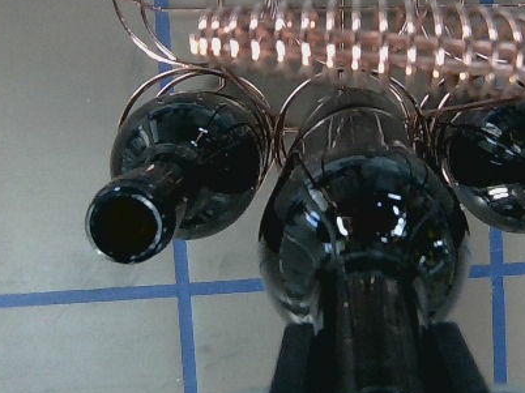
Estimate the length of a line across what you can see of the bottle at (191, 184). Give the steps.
Real span ≈ 6.8 cm
Edges: (112, 154), (246, 206)
Span in the image = √((246 - 112)² + (206 - 154)²) = 144 px
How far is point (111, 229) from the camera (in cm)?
19.6
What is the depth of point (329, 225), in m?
0.183
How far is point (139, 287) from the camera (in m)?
0.452
